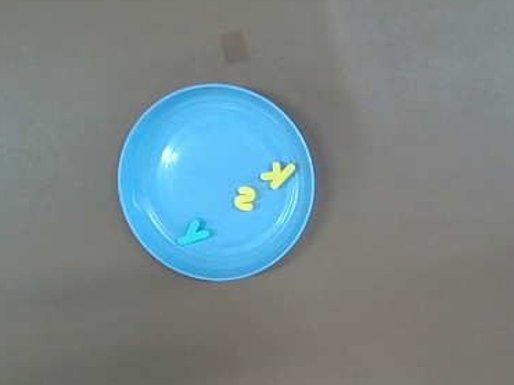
- How far does the camera sit from the blue plate near 215,165? Answer in centimeters.
- Roughly 55.6 cm.
- Set the gripper width for the blue plate near 215,165: how wide is it? Answer in centimeters.
- Roughly 19.7 cm.
